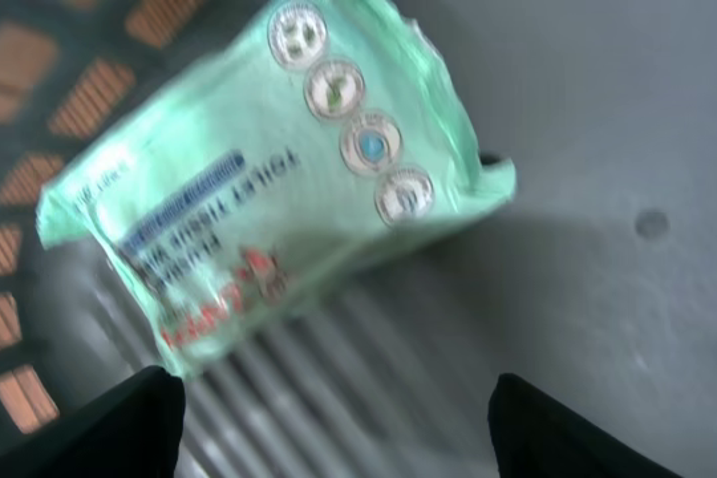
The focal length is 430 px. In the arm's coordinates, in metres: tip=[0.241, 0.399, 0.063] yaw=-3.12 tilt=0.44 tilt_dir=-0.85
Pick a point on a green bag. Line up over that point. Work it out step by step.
Green bag: pixel (291, 167)
Going straight down, the gripper lands at: (366, 334)
Gap right in the image ≈ -0.015 m
Gap up in the image ≈ 0.050 m
Image right, in the arm's axes = (cos(yaw), sin(yaw)) = (cos(-3.12), sin(-3.12)) = (-1.000, -0.022)
Image up, in the arm's axes = (-sin(yaw), cos(yaw)) = (0.022, -1.000)
Move = gap right × image right + gap up × image up = -0.015 × (-1.000, -0.022) + 0.050 × (0.022, -1.000) = (0.016, -0.050) m
New position = tip + move = (0.241, 0.399) + (0.016, -0.050) = (0.257, 0.349) m
Distance to move = √(0.016² + (-0.050)²) = 0.052 m
Already lined up (within 0.02 m)? 0.052 ≥ 0.02, so no
